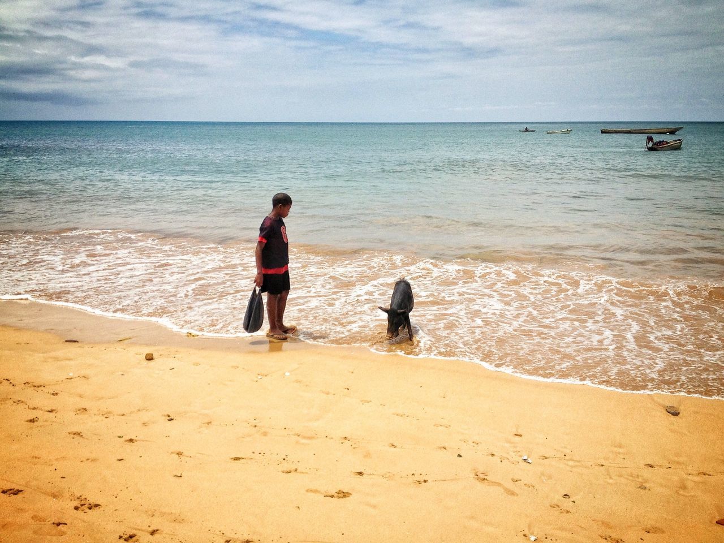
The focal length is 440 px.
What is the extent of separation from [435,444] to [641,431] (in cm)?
208

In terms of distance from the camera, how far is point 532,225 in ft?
45.9

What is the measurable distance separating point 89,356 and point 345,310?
12.3 ft

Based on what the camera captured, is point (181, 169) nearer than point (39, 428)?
No

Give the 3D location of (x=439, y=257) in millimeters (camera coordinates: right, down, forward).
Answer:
(1897, -341, 10805)

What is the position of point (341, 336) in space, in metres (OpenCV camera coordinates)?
(-0.30, 0.98, 6.58)

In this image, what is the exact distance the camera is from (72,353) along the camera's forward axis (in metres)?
5.62

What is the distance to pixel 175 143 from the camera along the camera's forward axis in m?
68.1

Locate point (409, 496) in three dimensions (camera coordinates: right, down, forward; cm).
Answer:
(35, 164, 321)

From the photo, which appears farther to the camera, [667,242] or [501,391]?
[667,242]

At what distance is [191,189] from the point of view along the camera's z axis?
21859mm

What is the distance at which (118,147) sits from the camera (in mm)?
57375

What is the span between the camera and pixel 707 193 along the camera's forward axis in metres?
19.8

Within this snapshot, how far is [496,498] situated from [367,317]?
166 inches

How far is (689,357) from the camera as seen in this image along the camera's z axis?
19.5 feet

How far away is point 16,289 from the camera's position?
8.33 meters

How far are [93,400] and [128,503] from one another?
1.86 meters

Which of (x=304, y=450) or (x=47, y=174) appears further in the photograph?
(x=47, y=174)

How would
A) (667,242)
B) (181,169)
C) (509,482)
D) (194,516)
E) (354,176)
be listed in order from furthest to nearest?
(181,169)
(354,176)
(667,242)
(509,482)
(194,516)

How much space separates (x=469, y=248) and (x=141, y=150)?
52.3m

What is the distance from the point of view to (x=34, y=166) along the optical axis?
32.0 meters

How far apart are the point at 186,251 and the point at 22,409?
750cm

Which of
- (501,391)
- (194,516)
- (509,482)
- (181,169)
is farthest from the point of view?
(181,169)
